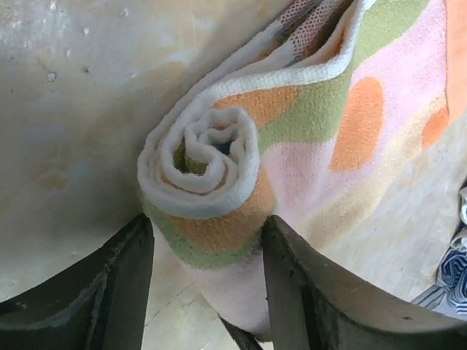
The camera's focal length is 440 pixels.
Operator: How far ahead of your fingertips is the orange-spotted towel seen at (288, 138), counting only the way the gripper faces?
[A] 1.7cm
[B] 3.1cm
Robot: [B]
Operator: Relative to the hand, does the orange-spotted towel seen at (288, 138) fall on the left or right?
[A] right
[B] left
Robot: [A]
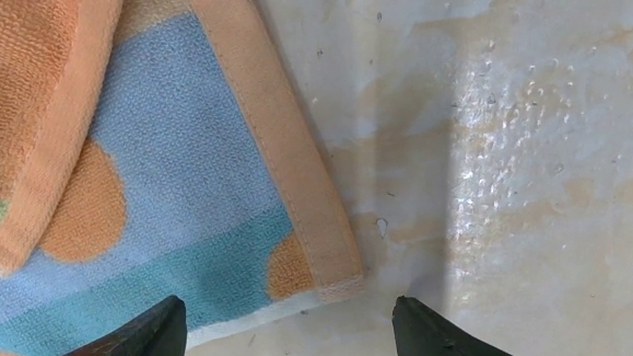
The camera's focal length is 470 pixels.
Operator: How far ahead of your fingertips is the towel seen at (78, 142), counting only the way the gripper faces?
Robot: 3.0cm
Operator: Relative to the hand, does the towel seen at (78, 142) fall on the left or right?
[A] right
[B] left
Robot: [B]
